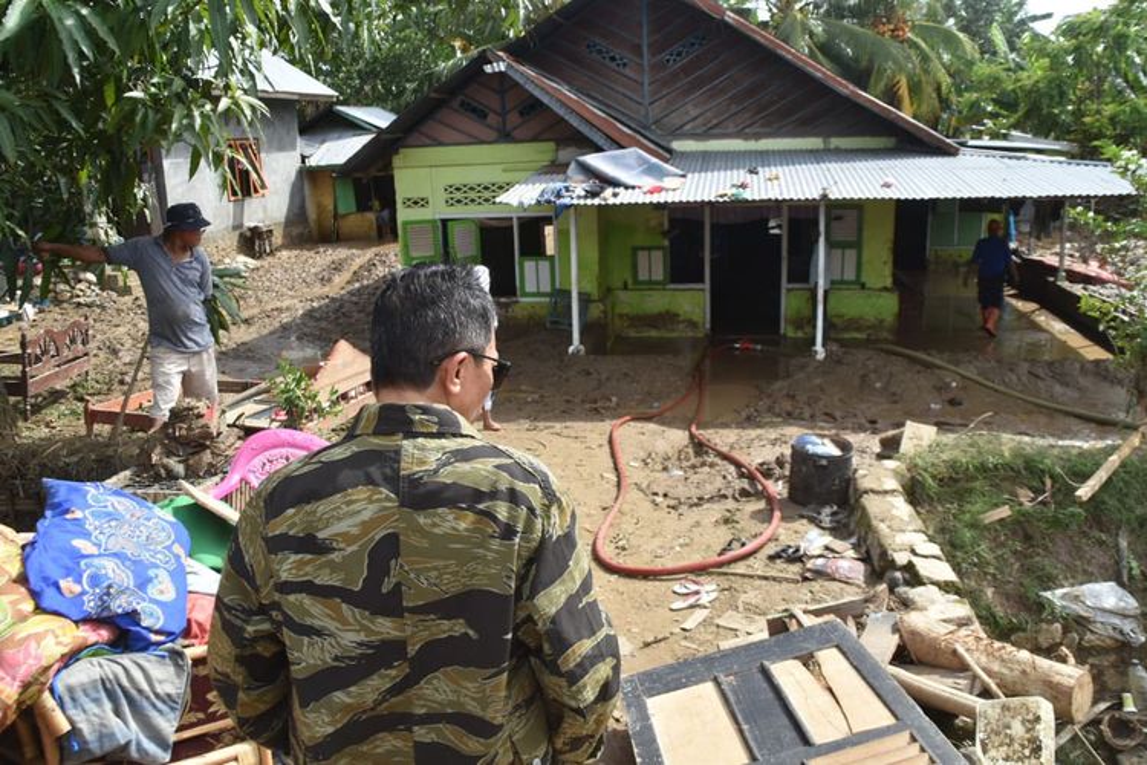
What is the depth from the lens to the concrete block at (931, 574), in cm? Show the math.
Opposite edges: (907, 566), (958, 577)
Real span across the view ~ 30.9 cm
Span in pixels = sqrt((958 - 907)**2 + (577 - 566)**2) = 52 px
Focal length ~ 920 px
Depth = focal length * real span / span in pixels = 920 * 30.9 / 52 = 546.7 cm
